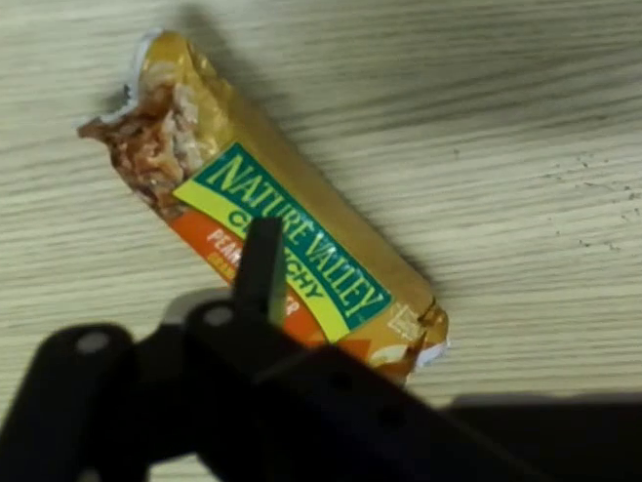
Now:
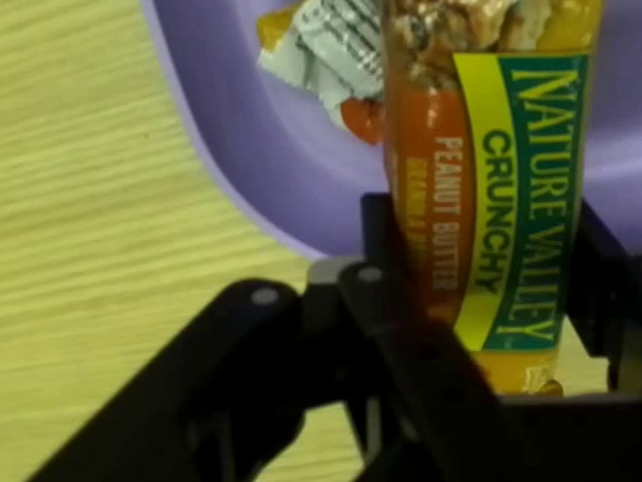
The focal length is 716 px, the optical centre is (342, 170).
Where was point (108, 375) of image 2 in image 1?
out of view
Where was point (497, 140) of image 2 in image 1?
out of view
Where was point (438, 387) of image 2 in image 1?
on the gripper
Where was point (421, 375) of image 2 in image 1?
on the gripper
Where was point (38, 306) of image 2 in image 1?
out of view
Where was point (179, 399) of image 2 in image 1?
on the gripper
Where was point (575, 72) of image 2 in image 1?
moved
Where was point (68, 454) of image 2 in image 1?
on the gripper
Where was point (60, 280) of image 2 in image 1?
out of view
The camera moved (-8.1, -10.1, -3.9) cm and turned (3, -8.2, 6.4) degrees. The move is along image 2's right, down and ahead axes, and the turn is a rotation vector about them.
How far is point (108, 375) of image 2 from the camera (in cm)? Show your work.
In image 1: out of view, so can't triangulate
Depth ≈ 28.1 cm
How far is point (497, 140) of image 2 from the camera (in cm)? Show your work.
In image 1: out of view, so can't triangulate
Depth ≈ 13.5 cm
